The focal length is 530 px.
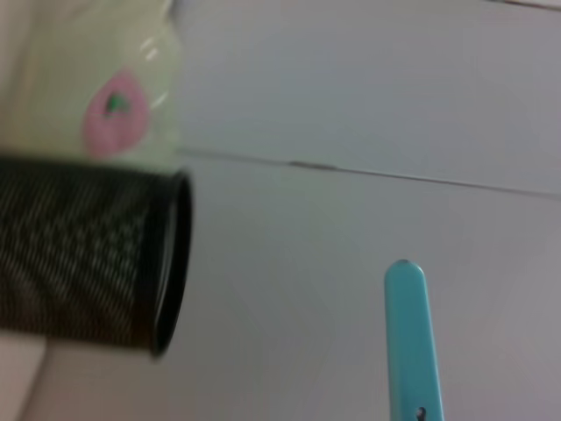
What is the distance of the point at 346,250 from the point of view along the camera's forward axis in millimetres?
476

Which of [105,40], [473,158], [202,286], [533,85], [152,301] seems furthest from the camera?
[533,85]

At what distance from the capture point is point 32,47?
11.26 inches

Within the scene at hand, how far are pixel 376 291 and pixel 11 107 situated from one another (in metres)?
0.30

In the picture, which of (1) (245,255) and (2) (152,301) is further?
(1) (245,255)

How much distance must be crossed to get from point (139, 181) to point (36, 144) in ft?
0.35

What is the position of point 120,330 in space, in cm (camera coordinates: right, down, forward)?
(-6.0, 4.3, 19.3)

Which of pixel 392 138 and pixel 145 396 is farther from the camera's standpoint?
pixel 392 138

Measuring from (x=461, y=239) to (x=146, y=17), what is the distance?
32.9cm

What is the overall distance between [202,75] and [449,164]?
296 millimetres

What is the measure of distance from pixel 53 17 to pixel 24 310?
179mm

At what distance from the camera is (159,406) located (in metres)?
0.38

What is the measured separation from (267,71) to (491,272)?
0.34 metres

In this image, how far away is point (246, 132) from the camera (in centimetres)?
56.4

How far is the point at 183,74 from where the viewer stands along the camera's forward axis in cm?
61.9

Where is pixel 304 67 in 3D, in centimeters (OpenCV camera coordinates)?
(2.2, -17.6, 65.0)

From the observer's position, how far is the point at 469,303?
451 mm

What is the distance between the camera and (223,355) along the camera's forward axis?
1.321ft

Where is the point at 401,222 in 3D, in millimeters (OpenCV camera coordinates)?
(108, 10, 502)

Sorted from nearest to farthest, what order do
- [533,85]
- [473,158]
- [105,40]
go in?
[105,40] < [473,158] < [533,85]

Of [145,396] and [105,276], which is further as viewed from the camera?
[145,396]

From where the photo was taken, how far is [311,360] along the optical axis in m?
0.41

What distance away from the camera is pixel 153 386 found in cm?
38.3
